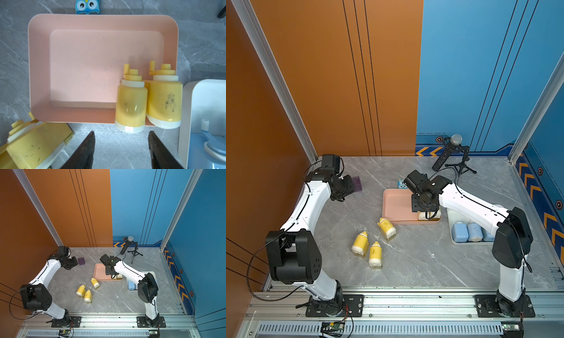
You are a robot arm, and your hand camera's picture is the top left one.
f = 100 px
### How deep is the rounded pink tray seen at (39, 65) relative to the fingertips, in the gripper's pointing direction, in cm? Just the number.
12.3

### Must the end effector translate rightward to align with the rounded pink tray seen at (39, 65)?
No.

